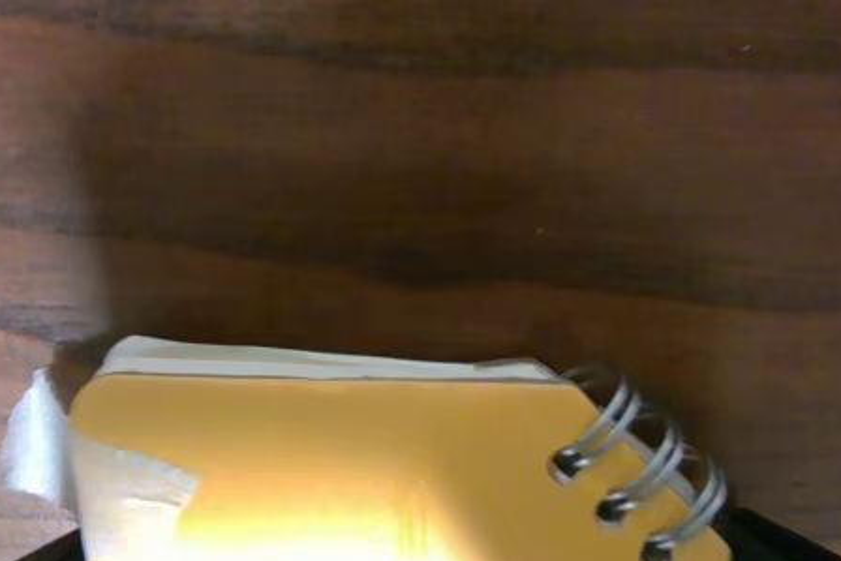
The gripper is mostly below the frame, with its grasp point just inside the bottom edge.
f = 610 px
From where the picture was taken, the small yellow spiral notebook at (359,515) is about 0.07 meters away.
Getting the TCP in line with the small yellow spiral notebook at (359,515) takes 0.01 meters to the left and 0.02 meters up.
